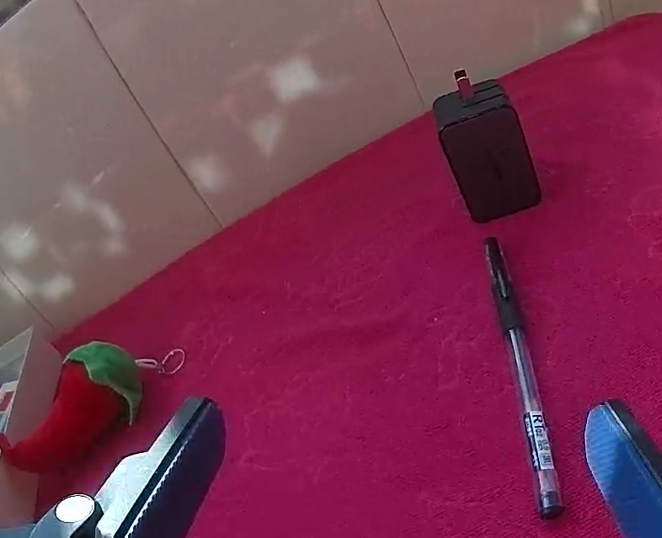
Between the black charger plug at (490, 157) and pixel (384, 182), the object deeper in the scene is pixel (384, 182).
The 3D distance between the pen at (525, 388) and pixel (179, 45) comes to 12.9 in.
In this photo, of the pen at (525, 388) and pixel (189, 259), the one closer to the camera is the pen at (525, 388).
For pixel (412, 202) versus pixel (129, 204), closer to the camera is pixel (412, 202).
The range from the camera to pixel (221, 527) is 8.5 in.
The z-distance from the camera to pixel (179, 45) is 13.7 in.
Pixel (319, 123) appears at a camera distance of 15.8 in.
